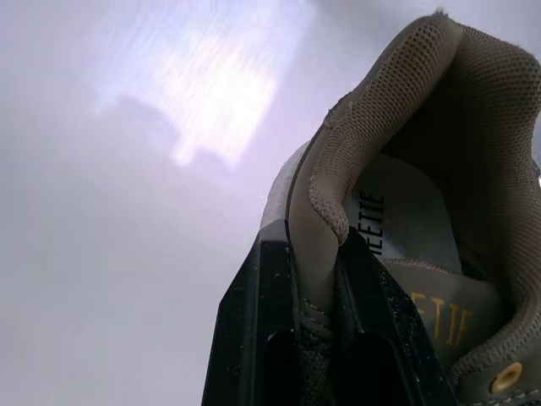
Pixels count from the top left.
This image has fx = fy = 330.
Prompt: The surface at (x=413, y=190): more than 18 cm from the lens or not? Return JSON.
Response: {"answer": false}

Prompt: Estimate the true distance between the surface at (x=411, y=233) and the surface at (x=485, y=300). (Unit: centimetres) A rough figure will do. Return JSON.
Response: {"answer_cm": 3}

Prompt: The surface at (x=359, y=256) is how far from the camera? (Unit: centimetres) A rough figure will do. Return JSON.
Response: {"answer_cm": 7}

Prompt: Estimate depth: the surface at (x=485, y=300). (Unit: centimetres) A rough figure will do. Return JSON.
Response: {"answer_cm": 9}

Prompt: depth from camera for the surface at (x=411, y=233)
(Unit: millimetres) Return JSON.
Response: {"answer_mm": 112}

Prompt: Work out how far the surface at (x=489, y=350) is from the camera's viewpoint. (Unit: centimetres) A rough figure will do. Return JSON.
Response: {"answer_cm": 7}

